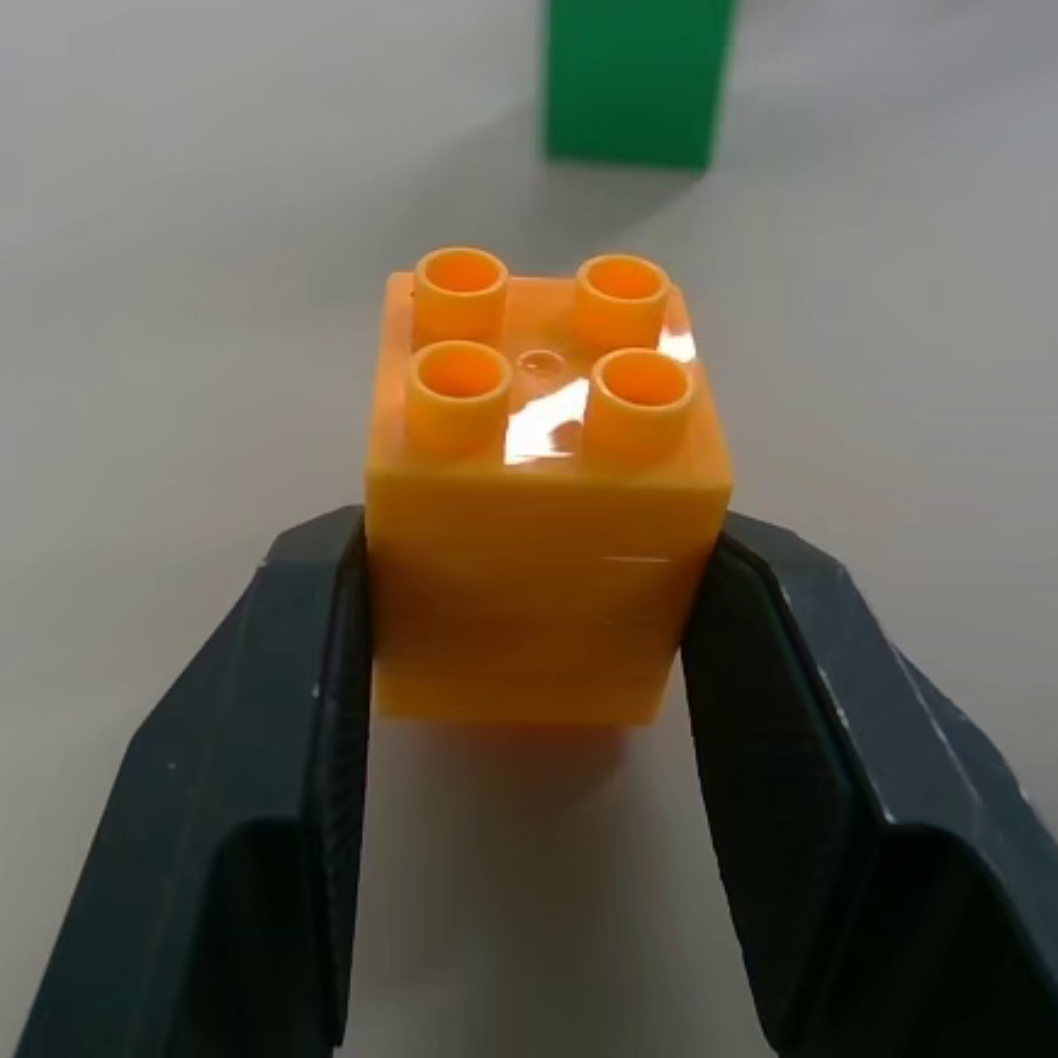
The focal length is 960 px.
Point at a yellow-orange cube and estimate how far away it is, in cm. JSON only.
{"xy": [548, 502], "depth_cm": 8.3}
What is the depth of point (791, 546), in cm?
8.4
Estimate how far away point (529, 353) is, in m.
0.096
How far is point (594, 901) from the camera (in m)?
0.086
